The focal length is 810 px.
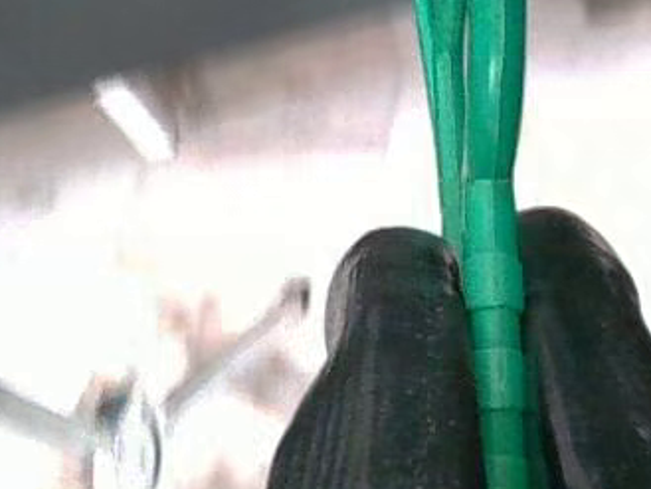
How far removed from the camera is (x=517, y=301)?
2.96 inches

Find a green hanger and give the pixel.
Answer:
(473, 97)

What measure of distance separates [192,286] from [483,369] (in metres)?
0.85

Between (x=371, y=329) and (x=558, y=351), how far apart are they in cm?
1.6

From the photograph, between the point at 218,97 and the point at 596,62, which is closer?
the point at 596,62

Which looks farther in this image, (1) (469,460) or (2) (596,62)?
(2) (596,62)

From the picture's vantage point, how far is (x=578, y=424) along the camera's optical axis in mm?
61

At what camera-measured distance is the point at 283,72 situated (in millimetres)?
995

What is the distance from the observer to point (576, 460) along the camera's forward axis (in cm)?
6.0

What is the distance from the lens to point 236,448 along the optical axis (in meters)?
0.81

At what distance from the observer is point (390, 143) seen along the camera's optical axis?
902mm

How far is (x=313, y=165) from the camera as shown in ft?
3.02

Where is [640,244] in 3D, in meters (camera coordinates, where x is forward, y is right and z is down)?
(0.765, 0.310, 0.001)

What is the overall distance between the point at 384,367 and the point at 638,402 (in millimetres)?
20

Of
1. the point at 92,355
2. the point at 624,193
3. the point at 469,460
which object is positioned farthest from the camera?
the point at 92,355

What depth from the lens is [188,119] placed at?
100.6cm

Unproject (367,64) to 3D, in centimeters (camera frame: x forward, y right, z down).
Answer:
(96.2, 5.1, -21.7)
